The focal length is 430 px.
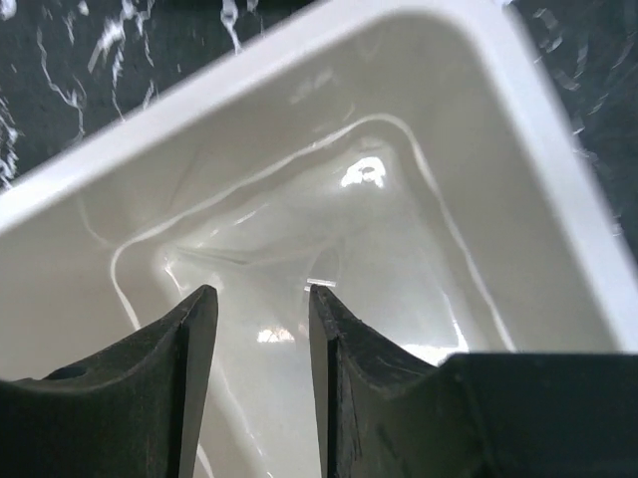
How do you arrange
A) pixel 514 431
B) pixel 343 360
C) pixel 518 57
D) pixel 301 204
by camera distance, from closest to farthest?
pixel 514 431, pixel 343 360, pixel 518 57, pixel 301 204

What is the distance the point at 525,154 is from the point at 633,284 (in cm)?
4.3

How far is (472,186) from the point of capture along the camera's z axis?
0.172m

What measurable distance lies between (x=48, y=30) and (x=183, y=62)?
98 mm

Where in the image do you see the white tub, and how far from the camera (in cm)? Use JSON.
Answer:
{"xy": [10, 229], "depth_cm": 13.2}

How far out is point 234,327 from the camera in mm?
274

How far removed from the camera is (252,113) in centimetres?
13.8

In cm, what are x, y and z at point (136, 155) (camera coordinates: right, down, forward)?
(-5.5, -2.5, 12.6)

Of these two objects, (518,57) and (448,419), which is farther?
(518,57)

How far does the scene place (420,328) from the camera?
0.266 metres

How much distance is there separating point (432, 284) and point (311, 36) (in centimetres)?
18.0

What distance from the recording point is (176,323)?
101 mm

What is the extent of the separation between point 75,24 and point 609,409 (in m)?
0.334

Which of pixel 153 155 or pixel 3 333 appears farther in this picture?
pixel 3 333

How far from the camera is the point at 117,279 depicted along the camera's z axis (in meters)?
0.237

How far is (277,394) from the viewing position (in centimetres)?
27.7

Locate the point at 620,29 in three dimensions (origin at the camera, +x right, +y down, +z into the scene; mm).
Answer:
(163, -114, 248)

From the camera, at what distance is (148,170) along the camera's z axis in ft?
0.469
